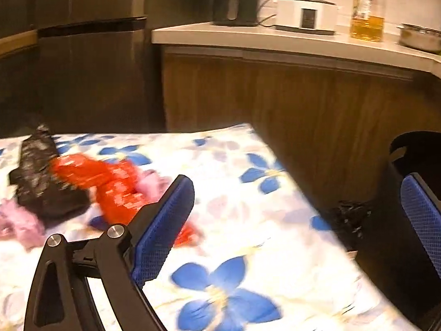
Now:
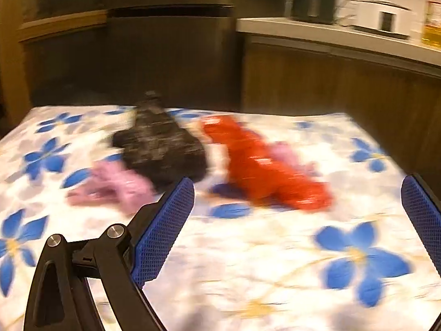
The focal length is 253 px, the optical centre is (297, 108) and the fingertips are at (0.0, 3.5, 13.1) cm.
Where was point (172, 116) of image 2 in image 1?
[63, 148]
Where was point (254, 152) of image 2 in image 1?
[111, 186]
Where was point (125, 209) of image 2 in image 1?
[23, 244]
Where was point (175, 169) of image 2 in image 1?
[56, 204]
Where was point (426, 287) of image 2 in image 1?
out of view
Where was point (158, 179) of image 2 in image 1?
[44, 215]
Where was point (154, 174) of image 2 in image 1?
[40, 210]
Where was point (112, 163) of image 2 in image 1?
[11, 200]
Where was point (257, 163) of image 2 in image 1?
[112, 198]
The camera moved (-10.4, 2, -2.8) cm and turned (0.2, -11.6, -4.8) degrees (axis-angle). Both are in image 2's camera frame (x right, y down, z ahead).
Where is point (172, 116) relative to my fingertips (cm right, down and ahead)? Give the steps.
Same point in image 1: (63, 148)
Lens distortion: too large to triangulate
Estimated depth ≈ 28.0 cm
Right of the camera ≈ -15.2 cm
Down from the camera ≈ 1.0 cm
From the fingertips = (right, down, depth) − fingertips = (-15.2, 1.0, 28.0) − (0.0, 3.5, 13.1) = (-15.2, -2.5, 14.9) cm
Would closing now pinch that exact spot? no
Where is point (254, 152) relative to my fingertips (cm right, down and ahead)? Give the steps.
Same point in image 1: (111, 186)
Lens distortion: too large to triangulate
Estimated depth ≈ 25.1 cm
Right of the camera = (x − centre x) × depth ÷ focal length = (254 − 297) × 25.1 ÷ 253 = -4.3 cm
Down from the camera = (y − centre y) × depth ÷ focal length = (152 − 108) × 25.1 ÷ 253 = 4.4 cm
From the fingertips = (right, down, depth) − fingertips = (-4.3, 4.4, 25.1) − (0.0, 3.5, 13.1) = (-4.3, 0.9, 12.0) cm
Would closing now pinch that exact spot? no
